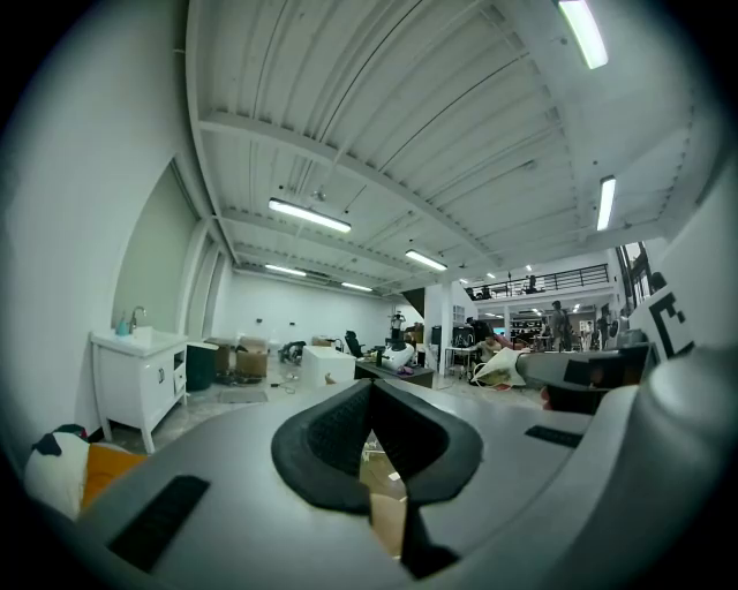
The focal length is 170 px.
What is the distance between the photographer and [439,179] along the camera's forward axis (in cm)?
175.5

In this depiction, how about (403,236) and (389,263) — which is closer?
(403,236)

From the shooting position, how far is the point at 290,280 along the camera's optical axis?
15.816 feet

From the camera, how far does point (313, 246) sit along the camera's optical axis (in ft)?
12.37

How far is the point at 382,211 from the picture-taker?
2500mm

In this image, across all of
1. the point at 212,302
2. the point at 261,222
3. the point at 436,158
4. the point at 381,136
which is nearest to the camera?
the point at 381,136

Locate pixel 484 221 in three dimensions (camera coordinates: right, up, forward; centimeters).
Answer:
(183.6, 115.1, 237.2)

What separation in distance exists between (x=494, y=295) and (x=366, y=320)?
4.77 m

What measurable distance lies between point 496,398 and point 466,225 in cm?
299.3

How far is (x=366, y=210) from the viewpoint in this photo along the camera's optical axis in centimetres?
249.7

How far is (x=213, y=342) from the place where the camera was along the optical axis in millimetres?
2502

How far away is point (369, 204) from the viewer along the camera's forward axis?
2351mm

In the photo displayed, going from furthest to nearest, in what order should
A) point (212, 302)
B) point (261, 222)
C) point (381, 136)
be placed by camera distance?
1. point (212, 302)
2. point (261, 222)
3. point (381, 136)

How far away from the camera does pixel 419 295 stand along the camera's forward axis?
5418 millimetres

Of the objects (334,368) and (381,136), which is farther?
(334,368)

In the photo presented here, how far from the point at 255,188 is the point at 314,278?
3.19m

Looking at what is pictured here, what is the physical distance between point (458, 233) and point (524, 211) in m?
1.08

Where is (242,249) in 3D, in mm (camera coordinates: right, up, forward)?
(-3207, 1113, 3742)

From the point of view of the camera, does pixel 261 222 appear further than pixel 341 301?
No

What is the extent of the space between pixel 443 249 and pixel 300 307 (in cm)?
415.0

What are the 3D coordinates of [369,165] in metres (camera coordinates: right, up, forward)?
(-0.006, 1.434, 1.682)

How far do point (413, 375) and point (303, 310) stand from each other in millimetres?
4265

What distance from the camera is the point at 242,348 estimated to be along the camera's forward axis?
2789 millimetres
